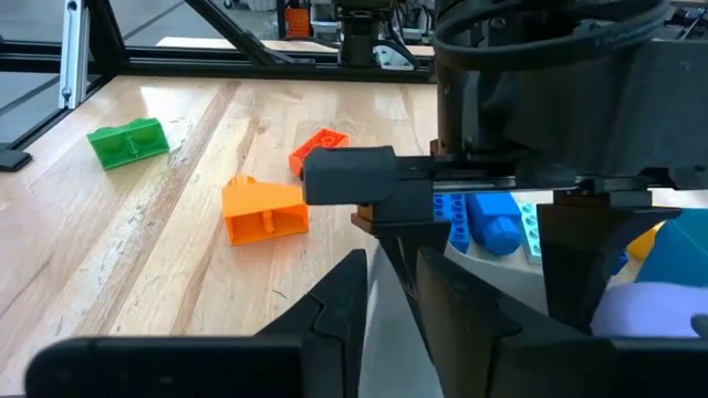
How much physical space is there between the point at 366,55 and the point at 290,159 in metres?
0.26

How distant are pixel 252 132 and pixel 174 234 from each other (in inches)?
6.70

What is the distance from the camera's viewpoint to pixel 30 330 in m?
0.22

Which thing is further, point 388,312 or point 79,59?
point 79,59

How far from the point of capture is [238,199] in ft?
0.91

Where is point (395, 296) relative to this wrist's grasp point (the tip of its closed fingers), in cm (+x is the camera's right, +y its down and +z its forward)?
(1.7, 4.7, 13.7)

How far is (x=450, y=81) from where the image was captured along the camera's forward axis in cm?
15.1

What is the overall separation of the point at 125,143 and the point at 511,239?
1.192 feet

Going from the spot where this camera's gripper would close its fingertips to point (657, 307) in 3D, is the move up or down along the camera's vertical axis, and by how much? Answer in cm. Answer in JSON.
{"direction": "down", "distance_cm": 3.0}

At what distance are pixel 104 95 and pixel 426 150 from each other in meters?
0.43

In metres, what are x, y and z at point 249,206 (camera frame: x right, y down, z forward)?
(-0.081, 0.004, 0.271)

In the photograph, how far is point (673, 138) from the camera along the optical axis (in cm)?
9.7

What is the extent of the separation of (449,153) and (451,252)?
0.389ft

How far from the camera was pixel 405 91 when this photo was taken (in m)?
0.52

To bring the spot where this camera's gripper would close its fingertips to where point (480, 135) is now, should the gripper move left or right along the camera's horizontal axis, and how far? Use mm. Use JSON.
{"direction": "right", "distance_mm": 38}

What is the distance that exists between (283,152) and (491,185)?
0.897ft

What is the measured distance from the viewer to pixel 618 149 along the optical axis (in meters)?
0.10

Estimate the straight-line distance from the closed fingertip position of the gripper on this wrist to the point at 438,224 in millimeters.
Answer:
36

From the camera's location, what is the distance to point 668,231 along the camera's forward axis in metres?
0.23

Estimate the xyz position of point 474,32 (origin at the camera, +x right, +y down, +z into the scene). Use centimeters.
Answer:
(4.5, -6.5, 13.6)

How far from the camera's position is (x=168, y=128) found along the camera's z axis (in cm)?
41.4

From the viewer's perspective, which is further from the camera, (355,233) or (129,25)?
(129,25)

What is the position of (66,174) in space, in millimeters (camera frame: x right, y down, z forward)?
(-278, -26, 340)

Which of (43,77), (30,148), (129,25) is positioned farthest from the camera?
(129,25)

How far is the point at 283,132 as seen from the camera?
16.53 inches

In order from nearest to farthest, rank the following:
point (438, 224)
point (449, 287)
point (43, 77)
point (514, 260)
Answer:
1. point (449, 287)
2. point (438, 224)
3. point (514, 260)
4. point (43, 77)

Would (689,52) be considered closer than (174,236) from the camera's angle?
Yes
